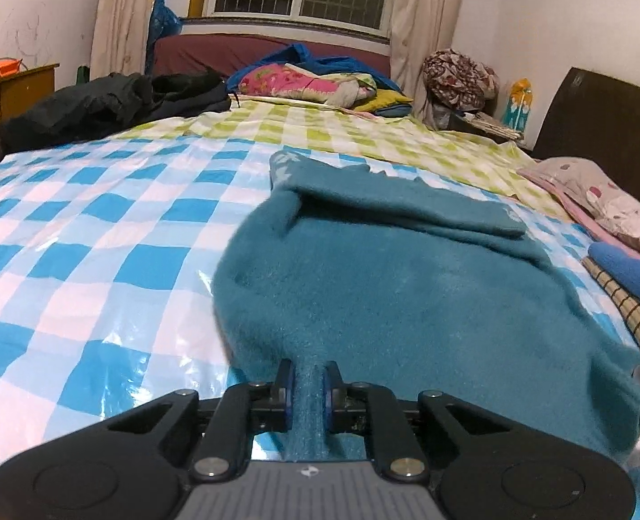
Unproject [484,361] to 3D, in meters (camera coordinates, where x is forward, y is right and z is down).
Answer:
(0.233, 0.132, 0.077)

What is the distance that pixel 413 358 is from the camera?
8.92 inches

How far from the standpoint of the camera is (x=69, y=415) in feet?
0.464

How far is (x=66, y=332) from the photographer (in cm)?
18.8

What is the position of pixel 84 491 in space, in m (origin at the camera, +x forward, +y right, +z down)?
(0.038, -0.043, 0.041)

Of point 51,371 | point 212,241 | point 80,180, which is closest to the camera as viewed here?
point 51,371

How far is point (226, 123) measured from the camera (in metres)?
0.732

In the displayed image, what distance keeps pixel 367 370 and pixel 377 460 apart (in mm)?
155

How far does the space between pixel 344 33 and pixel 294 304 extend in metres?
2.276

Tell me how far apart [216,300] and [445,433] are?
0.581 ft

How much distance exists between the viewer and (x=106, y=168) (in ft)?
1.439

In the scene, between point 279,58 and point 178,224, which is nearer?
point 178,224

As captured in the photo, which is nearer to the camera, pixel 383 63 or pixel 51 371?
pixel 51 371

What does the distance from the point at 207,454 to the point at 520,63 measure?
237.1 cm

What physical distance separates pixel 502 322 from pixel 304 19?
7.817 feet

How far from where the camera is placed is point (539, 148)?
4.416 feet

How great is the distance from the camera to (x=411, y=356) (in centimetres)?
22.7

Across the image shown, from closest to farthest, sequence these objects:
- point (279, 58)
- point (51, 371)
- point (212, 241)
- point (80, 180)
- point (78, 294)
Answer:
point (51, 371)
point (78, 294)
point (212, 241)
point (80, 180)
point (279, 58)

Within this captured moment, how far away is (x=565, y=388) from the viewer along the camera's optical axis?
214mm

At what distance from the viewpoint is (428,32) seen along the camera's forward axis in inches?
68.59

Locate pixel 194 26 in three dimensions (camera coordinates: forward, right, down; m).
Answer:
(1.772, -0.841, -1.644)

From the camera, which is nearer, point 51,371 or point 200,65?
point 51,371

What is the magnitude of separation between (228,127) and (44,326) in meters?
0.627
